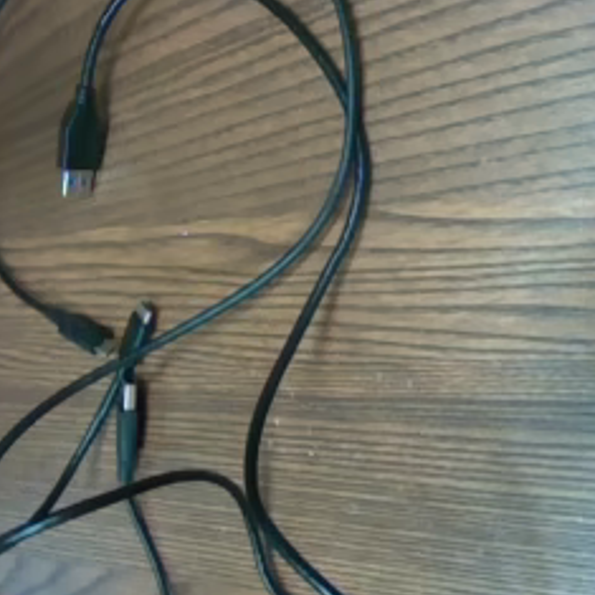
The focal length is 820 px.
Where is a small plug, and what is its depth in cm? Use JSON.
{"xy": [84, 125], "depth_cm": 34.5}
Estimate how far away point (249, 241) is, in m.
0.333
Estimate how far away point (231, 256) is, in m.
0.338
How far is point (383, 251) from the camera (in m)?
0.309
